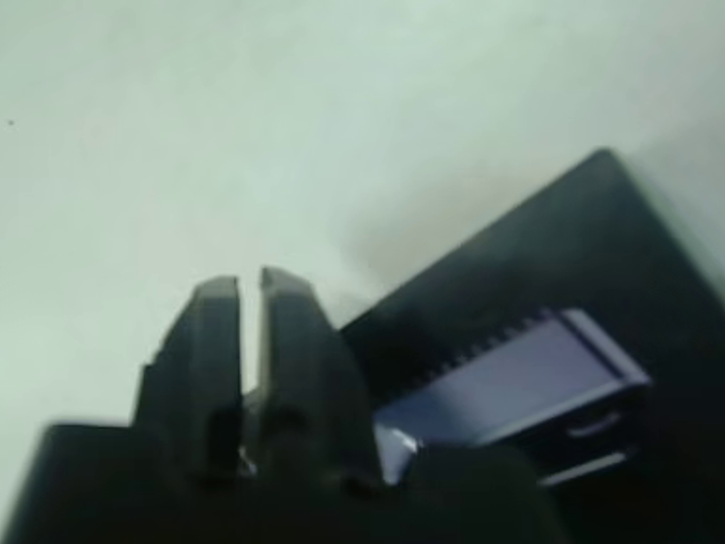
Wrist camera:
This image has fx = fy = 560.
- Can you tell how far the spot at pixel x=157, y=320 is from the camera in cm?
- about 16 centimeters
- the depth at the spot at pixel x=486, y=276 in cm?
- about 9 centimeters
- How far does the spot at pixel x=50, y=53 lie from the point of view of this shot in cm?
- about 18 centimeters
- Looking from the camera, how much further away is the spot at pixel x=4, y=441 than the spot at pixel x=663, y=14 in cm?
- about 12 centimeters
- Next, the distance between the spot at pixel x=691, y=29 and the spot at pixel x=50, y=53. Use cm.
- about 17 centimeters
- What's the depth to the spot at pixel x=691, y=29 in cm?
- about 10 centimeters
